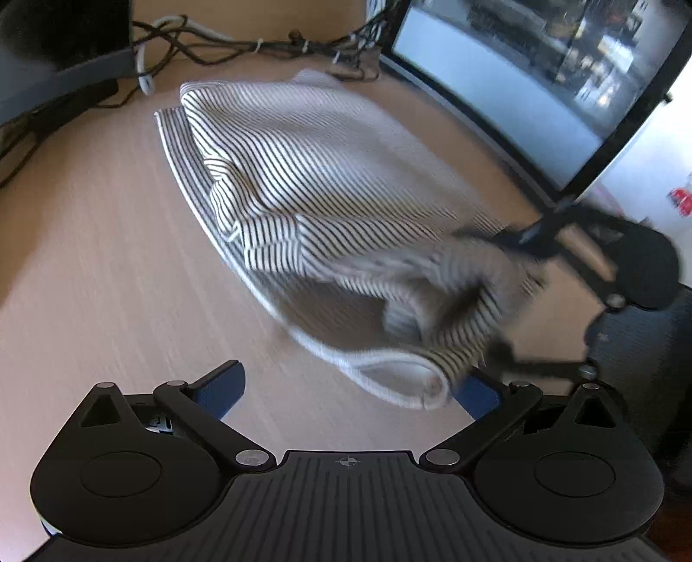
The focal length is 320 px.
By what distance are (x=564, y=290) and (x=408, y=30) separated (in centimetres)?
40.8

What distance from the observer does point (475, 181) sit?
1.073 ft

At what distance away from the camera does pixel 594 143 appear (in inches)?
9.27

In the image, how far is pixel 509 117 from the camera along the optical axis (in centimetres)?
31.5

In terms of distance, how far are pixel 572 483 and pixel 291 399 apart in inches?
5.88

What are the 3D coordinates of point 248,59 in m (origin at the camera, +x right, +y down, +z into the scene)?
(-0.128, -0.303, 0.350)

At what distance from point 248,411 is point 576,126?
384 millimetres

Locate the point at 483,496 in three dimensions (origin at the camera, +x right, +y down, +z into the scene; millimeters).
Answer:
(25, 39, 46)

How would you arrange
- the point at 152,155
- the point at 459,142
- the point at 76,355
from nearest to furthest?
the point at 76,355, the point at 152,155, the point at 459,142

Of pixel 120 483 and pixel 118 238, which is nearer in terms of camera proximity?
pixel 120 483

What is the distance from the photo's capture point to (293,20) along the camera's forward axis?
35.4 centimetres

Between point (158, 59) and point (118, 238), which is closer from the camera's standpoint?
point (118, 238)

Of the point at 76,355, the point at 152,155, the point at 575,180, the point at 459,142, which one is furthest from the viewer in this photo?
the point at 459,142

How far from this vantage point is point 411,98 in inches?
15.67

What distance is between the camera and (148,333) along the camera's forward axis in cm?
16.6

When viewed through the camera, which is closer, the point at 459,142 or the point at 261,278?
the point at 261,278

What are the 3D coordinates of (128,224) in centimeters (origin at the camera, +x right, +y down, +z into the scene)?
(-15.5, -4.3, 19.5)

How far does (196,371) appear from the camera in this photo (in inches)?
6.48

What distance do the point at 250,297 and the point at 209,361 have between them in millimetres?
48

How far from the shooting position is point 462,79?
13.54 inches

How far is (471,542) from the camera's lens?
0.036 m

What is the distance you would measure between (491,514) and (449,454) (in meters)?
0.020

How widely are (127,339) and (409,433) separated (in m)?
0.175
